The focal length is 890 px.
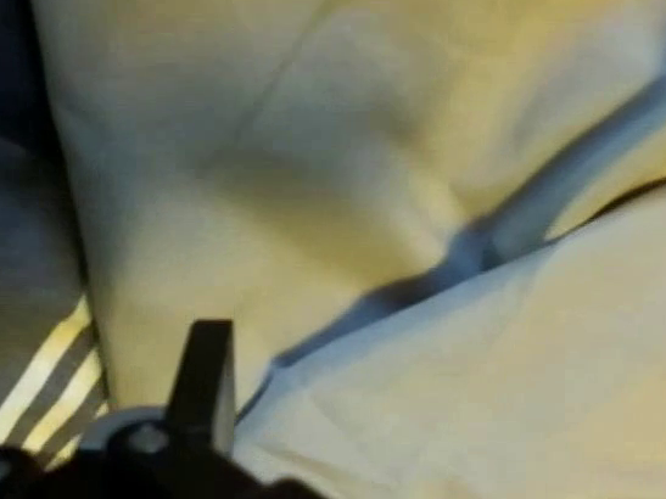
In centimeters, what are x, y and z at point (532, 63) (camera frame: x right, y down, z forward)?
(4.9, -4.6, 22.2)

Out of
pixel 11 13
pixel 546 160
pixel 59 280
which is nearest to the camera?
pixel 11 13

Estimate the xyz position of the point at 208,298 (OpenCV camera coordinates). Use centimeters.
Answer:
(-3.0, 1.2, 21.3)

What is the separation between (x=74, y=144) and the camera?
0.184 metres

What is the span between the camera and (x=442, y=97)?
218 millimetres

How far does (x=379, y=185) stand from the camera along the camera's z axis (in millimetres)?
221

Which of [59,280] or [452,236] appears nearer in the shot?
[59,280]

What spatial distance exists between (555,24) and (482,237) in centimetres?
5.7

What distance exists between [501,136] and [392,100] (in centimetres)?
3.3

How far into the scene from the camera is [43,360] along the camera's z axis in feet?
0.696

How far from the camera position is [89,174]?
0.188 m

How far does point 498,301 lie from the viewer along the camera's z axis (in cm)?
23.8

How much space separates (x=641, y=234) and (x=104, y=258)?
0.462ft

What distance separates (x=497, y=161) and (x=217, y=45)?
81 mm

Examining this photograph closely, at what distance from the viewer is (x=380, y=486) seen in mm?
238

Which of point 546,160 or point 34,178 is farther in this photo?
point 546,160

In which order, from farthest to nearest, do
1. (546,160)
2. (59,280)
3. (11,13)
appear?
(546,160), (59,280), (11,13)

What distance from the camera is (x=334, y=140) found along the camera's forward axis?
211 millimetres

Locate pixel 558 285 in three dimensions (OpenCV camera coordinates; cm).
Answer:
(6.0, 1.0, 24.0)

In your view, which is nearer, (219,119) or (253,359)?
(219,119)

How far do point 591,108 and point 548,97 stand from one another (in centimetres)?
1.2

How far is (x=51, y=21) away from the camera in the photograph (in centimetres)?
17.3

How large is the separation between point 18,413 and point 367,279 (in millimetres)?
93
